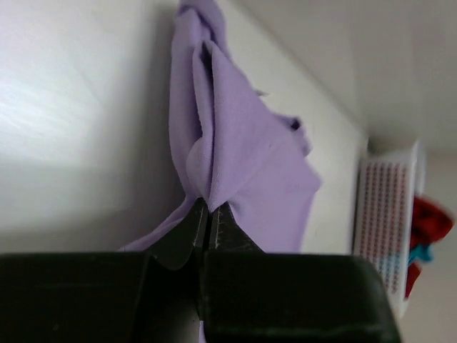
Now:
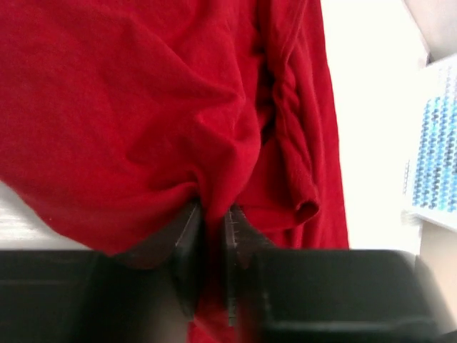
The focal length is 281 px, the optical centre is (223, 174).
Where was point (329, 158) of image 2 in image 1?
hidden
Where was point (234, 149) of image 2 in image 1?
moved
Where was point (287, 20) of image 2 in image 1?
hidden
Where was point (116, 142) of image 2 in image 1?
out of view
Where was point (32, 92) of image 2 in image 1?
out of view
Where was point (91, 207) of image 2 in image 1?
out of view
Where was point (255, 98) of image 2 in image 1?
hidden
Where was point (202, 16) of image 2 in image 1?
hidden
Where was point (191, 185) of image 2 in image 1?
moved
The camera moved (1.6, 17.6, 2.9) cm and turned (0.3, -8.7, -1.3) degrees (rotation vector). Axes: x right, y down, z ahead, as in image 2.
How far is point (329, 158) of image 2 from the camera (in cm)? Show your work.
In image 1: hidden, so can't triangulate
Estimated depth ≈ 25.8 cm
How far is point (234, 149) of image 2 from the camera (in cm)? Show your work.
In image 1: it moved, so can't triangulate
Estimated depth ≈ 14.7 cm
